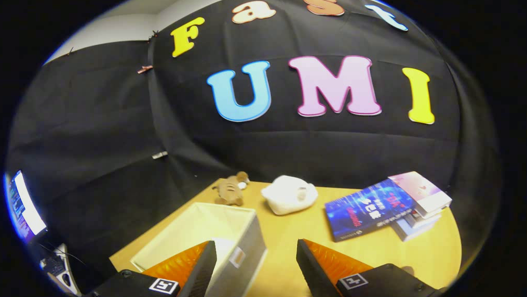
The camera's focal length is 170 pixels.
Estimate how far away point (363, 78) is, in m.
0.496
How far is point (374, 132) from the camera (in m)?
0.589
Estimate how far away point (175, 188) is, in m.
1.151
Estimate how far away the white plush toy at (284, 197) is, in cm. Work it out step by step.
Real size ≈ 15.6 cm
Edges: (270, 207), (307, 182)
Size in pixels = √((307 − 270)² + (207 − 182)²) = 45 px
Distance from the camera = focal length × real size ÷ size in pixels = 170 × 15.6 ÷ 45 = 58.9 cm
